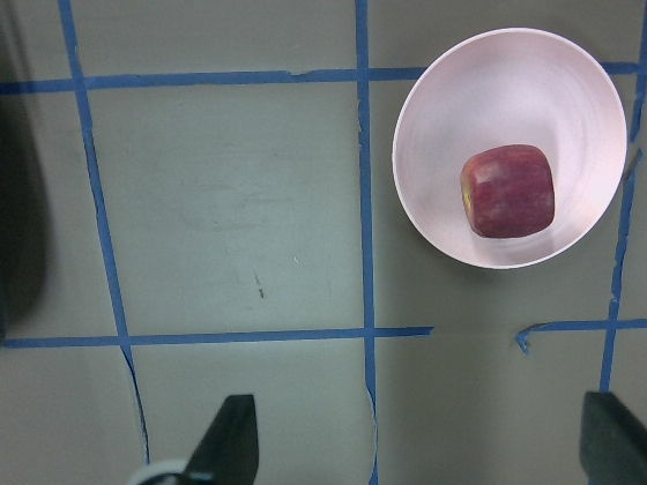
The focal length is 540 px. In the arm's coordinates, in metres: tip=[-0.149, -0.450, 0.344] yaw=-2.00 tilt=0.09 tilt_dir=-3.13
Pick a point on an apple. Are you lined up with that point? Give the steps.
Apple: at (507, 191)
Going straight down, the gripper lands at: (385, 210)
Gap right in the image: about 0.090 m
Gap up in the image: about 0.026 m
Image right, in the arm's axes = (cos(yaw), sin(yaw)) = (cos(-2.00), sin(-2.00)) = (-0.416, -0.909)
Image up, in the arm's axes = (-sin(yaw), cos(yaw)) = (0.909, -0.416)
Move = gap right * image right + gap up * image up = 0.090 * (-0.416, -0.909) + 0.026 * (0.909, -0.416) = (-0.014, -0.093) m
Goal = tip + move = (-0.149, -0.450) + (-0.014, -0.093) = (-0.163, -0.543) m
Distance to move = sqrt((-0.014)^2 + (-0.093)^2) = 0.094 m
Lined up (within 0.02 m)? 0.094 >= 0.02, so no
